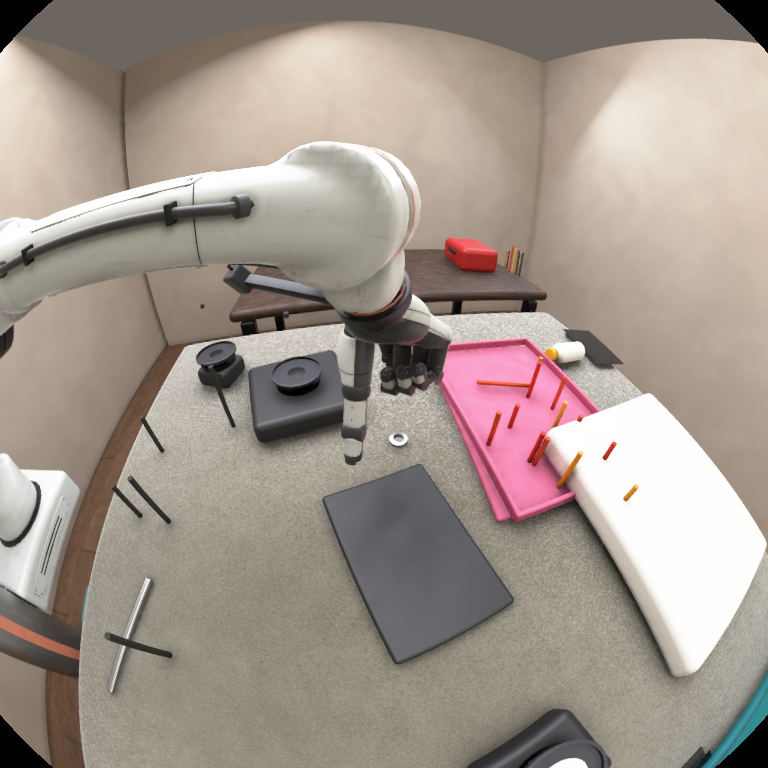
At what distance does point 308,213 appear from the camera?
131 mm

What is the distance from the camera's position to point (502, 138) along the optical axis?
182.4cm

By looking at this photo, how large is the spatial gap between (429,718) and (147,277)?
10.009 ft

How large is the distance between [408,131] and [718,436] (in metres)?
2.856

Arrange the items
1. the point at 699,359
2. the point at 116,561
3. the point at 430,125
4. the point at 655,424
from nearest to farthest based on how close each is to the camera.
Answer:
the point at 116,561 < the point at 655,424 < the point at 699,359 < the point at 430,125

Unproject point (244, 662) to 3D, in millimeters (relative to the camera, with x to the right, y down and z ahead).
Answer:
(-177, 353, 243)

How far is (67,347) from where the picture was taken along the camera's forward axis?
1059 mm

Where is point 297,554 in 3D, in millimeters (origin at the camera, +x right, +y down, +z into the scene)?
(-125, 247, 383)

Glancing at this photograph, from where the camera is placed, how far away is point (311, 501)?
1.503ft

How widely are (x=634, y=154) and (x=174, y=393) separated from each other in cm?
266.4

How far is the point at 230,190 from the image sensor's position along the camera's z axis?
118 millimetres

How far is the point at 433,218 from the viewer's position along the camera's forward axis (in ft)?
7.234

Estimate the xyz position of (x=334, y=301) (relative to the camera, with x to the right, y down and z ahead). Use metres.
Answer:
(-0.036, -0.059, 0.212)

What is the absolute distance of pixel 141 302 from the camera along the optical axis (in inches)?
75.08

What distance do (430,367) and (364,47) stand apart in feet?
8.404

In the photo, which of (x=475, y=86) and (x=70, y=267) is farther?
(x=475, y=86)

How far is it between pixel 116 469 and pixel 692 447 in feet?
7.838

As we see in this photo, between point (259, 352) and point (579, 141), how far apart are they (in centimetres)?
264.6

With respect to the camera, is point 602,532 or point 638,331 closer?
point 602,532

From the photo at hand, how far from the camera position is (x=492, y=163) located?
1.962 metres

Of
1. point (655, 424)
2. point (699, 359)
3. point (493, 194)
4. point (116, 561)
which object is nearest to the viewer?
point (116, 561)

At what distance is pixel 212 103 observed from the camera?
1266 mm

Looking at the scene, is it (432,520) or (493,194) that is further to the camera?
(493,194)
